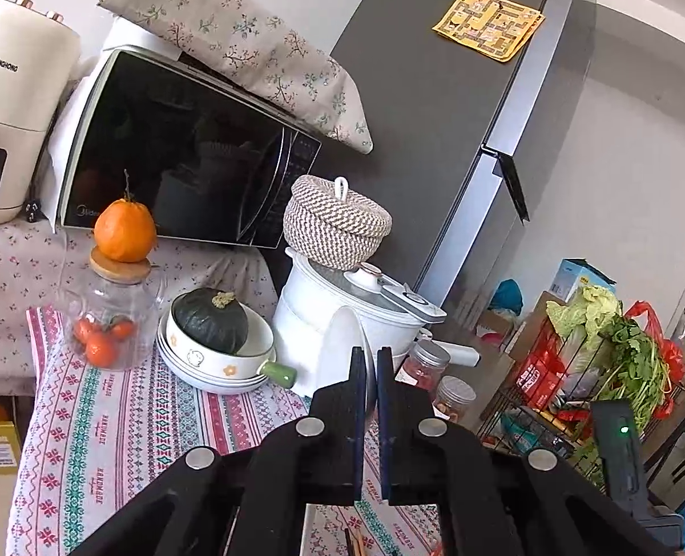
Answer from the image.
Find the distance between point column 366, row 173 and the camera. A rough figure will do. 82 cm
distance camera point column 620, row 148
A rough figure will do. 219 cm
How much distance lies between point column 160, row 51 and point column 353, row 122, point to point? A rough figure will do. 40 cm
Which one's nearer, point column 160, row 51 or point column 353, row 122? point column 160, row 51
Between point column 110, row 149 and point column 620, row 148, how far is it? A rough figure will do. 340 cm
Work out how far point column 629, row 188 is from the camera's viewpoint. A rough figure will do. 217 cm
